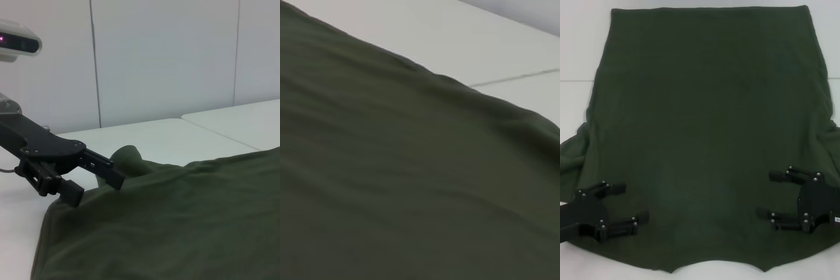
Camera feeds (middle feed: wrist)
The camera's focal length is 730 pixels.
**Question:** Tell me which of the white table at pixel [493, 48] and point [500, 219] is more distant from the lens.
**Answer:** the white table at pixel [493, 48]

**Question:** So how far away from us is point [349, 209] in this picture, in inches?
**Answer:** 15.9in

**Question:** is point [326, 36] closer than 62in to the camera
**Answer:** yes

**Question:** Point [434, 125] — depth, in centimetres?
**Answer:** 54.5cm

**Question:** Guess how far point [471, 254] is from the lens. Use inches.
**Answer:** 15.0in

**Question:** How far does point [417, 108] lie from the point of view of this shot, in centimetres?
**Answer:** 57.2cm

